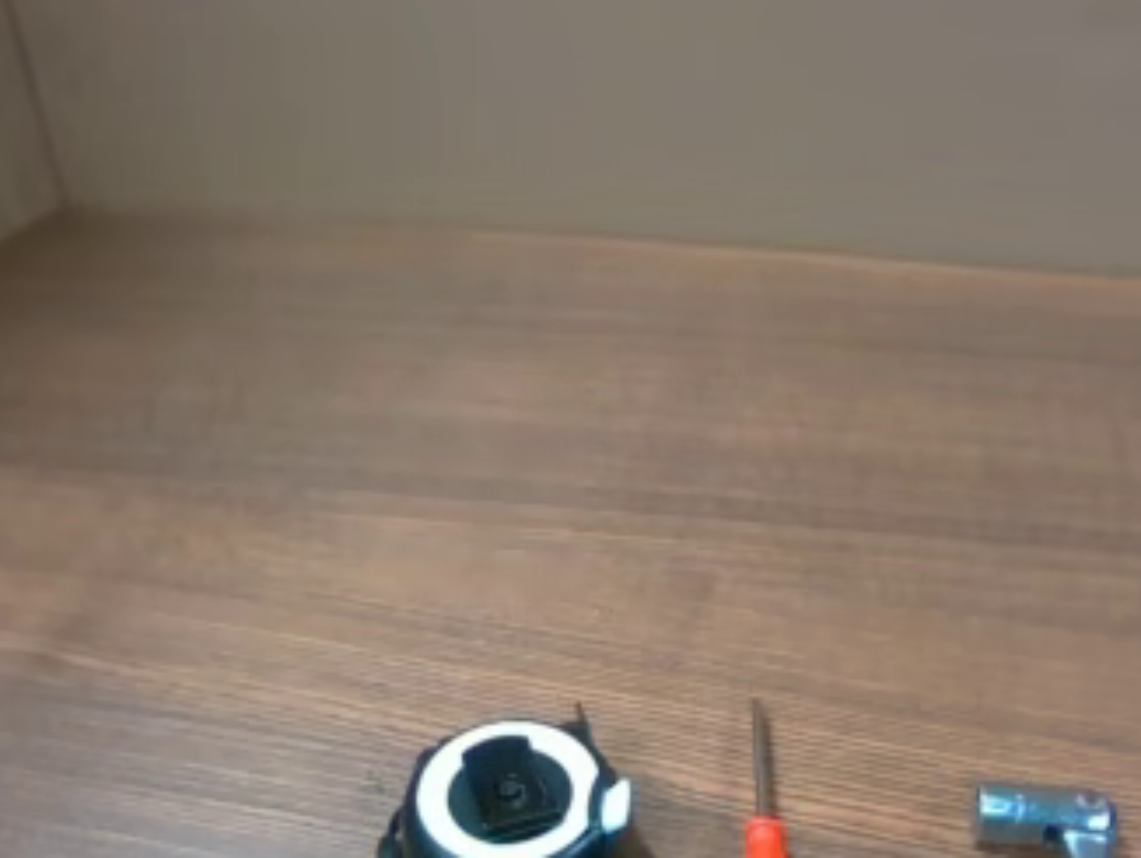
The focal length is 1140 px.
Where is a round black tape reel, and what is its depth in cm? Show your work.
Location: (519, 800)
Endpoints: (400, 836), (617, 836)
Apparent size = 617 - 400 = 217 px
Physical size ≈ 5.1 cm
Depth = focal length × physical size / apparent size = 1140 × 5.1 / 217 = 26.8 cm
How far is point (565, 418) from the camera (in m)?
0.477
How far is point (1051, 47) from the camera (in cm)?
51.4
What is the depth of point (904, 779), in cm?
31.5
